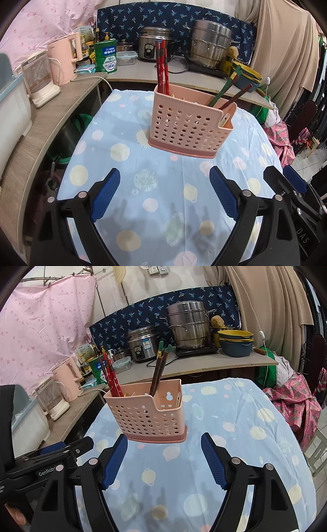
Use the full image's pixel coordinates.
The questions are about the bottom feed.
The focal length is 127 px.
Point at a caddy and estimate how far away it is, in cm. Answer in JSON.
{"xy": [146, 416], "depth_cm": 27.9}
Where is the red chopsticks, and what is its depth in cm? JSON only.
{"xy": [110, 376], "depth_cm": 31.0}
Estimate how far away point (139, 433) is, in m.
0.322
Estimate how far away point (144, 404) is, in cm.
25.7
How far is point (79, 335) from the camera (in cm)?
87.1
